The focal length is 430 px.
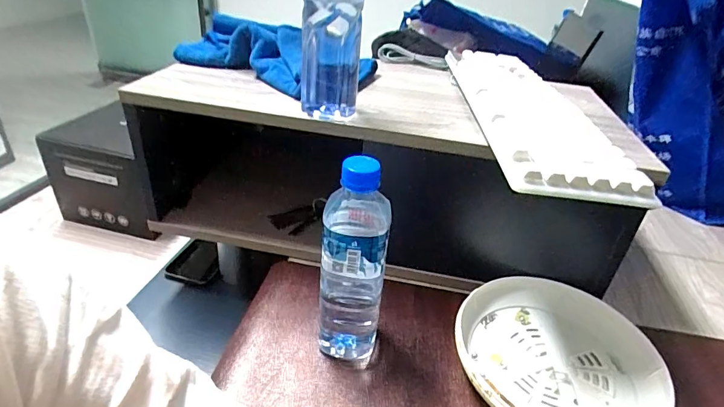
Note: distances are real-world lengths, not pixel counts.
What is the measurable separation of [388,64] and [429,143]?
30.1cm

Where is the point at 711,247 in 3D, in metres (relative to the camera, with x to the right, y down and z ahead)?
(0.565, 0.071, 0.689)

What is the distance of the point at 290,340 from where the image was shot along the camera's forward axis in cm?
46.2

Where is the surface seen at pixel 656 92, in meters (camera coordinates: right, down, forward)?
(0.511, -0.194, 0.740)

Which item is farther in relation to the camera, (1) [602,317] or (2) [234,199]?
(2) [234,199]

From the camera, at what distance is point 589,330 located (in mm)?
483

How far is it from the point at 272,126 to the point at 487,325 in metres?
0.337

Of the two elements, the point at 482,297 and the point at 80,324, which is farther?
the point at 482,297

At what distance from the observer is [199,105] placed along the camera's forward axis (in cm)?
48.2

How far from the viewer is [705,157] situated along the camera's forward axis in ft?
2.407

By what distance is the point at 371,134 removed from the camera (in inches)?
18.17

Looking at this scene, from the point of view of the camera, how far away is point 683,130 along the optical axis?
725 mm

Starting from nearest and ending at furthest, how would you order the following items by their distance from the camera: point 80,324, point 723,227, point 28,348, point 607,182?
point 28,348, point 80,324, point 607,182, point 723,227

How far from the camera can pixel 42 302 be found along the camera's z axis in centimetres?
19.1

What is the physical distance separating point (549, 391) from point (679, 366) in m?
0.171

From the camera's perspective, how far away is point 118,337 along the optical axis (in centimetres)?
22.7

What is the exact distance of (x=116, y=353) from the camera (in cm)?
22.0

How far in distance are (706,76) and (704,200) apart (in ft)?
0.720

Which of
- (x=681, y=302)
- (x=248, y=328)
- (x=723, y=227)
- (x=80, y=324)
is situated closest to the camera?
(x=80, y=324)

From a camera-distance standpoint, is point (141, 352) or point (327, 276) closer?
point (141, 352)

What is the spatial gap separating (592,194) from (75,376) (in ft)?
1.232

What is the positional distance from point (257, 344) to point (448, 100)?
398 mm

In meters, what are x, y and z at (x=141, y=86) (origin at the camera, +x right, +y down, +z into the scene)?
(-0.260, -0.138, 0.503)
